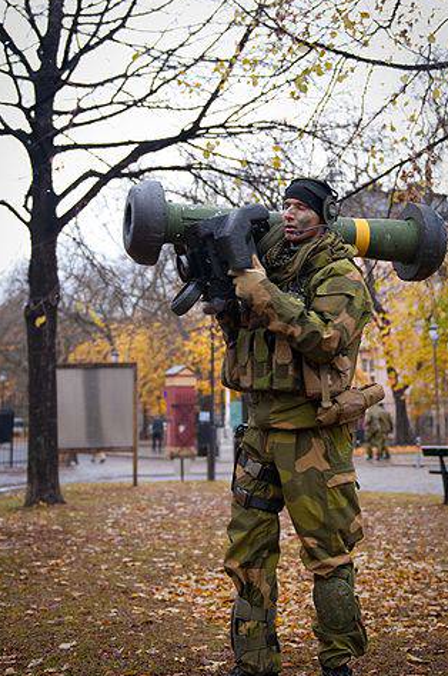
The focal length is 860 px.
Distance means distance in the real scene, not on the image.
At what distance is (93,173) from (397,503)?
21.7 ft

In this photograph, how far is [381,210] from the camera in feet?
39.0

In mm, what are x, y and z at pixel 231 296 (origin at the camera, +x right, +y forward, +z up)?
(34, 3740, 178)

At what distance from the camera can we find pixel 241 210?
144 inches

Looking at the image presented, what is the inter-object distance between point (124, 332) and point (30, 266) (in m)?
25.7

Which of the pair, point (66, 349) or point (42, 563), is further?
point (66, 349)

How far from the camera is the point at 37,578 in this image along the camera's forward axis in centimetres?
681

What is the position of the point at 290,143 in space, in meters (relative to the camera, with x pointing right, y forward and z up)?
(0.75, 9.85, 2.19)

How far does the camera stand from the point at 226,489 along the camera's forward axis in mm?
15477

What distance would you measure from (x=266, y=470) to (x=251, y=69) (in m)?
6.83

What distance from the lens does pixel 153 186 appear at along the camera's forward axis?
3945 millimetres

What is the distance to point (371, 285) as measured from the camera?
35.8 feet

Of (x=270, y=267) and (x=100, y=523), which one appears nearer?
(x=270, y=267)

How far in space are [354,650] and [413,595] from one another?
9.14ft

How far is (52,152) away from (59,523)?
210 inches

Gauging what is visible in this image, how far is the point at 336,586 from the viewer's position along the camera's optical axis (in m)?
3.62

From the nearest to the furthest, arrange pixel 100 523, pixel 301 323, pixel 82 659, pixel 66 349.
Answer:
pixel 301 323 < pixel 82 659 < pixel 100 523 < pixel 66 349

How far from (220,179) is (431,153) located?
203 inches

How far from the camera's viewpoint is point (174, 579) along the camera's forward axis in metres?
6.86

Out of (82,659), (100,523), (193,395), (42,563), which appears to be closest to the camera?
(82,659)

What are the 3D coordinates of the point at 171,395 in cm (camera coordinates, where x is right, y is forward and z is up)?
(-149, 2462, -163)

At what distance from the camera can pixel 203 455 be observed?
28502mm

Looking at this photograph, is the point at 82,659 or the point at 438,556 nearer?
the point at 82,659
